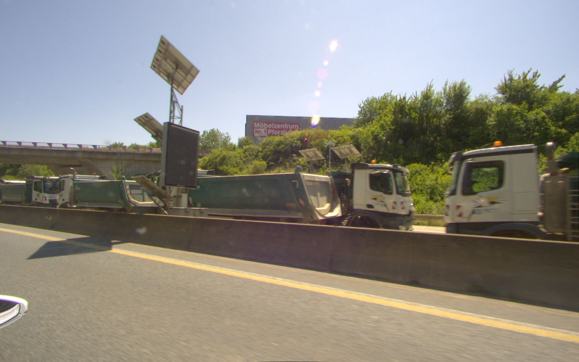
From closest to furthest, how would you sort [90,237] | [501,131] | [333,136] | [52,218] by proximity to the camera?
[90,237] < [52,218] < [501,131] < [333,136]

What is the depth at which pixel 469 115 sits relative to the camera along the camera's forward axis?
30.7 metres

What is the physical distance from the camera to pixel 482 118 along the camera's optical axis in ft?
101

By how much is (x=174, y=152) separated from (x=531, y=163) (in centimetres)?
1004

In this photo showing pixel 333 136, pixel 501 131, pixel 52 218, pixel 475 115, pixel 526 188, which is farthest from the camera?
pixel 333 136

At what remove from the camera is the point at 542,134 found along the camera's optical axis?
25.7 m

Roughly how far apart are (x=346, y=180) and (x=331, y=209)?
81.6 inches

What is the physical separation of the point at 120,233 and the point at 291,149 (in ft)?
120

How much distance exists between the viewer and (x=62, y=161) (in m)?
54.4

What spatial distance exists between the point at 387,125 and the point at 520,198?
34.2 meters

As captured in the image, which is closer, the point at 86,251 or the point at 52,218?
the point at 86,251

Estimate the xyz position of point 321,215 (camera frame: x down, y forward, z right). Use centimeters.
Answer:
(94, 1010, 109)

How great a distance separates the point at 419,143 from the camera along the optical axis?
33.0 metres

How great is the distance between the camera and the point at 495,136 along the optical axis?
92.5ft

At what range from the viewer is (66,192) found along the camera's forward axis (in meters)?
19.7

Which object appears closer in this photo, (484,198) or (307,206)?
(484,198)

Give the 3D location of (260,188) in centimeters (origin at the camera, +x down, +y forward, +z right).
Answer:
(6, 1094, -110)

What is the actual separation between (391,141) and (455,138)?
6470 mm

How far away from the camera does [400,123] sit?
35782 millimetres

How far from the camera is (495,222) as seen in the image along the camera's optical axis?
7.15 meters

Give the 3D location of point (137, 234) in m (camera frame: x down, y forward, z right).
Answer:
(1.40, 8.97, -4.64)

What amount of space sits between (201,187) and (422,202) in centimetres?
1796

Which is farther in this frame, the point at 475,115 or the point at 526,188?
the point at 475,115
